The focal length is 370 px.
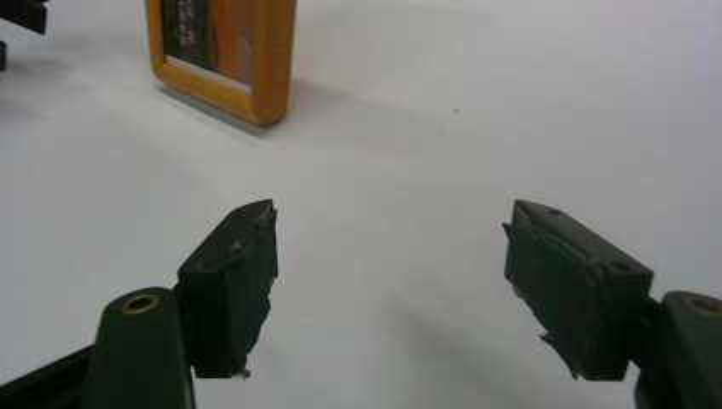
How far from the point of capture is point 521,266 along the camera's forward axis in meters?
0.092

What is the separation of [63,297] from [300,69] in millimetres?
197

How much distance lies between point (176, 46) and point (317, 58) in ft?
0.318

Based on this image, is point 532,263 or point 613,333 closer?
point 613,333

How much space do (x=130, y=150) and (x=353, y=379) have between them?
0.645 ft

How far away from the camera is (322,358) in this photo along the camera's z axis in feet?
0.442

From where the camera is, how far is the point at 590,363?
0.070 meters

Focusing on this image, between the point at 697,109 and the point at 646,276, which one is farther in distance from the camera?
the point at 697,109

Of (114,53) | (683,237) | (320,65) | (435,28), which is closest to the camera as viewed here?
(683,237)

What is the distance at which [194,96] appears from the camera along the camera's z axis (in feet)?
0.813

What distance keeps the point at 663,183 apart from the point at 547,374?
0.373 ft

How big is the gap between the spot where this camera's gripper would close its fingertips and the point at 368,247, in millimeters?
53

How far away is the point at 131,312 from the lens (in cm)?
6.2

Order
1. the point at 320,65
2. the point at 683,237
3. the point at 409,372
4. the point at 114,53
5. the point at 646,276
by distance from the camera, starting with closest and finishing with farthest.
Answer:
the point at 646,276 → the point at 409,372 → the point at 683,237 → the point at 320,65 → the point at 114,53

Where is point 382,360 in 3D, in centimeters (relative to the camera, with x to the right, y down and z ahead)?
(0.8, 5.6, 13.3)

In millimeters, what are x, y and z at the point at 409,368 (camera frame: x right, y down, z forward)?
(17, 58, 130)

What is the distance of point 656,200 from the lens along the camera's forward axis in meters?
0.166

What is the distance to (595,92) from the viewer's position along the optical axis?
0.720ft

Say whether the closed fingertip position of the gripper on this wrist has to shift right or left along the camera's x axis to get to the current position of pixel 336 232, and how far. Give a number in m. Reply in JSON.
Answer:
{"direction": "left", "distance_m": 0.020}

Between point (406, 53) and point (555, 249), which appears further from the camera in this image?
point (406, 53)

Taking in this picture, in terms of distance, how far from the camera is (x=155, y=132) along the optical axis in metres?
0.238

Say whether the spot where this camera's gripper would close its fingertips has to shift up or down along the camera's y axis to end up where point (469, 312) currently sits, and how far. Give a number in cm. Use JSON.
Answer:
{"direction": "down", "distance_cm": 3.5}

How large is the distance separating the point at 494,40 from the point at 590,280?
250 millimetres

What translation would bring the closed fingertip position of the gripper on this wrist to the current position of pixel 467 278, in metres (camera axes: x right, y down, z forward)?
(0.034, 0.024, 0.037)

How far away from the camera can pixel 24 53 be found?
335 millimetres

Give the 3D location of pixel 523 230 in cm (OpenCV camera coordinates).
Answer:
(4.0, 0.7, 9.1)

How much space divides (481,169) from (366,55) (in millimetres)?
138
